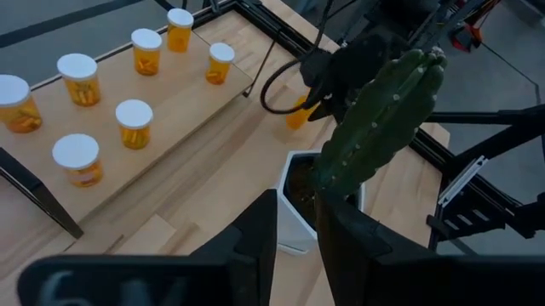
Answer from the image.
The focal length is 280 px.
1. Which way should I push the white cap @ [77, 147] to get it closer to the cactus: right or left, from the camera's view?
right
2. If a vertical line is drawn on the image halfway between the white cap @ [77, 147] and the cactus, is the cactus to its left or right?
right
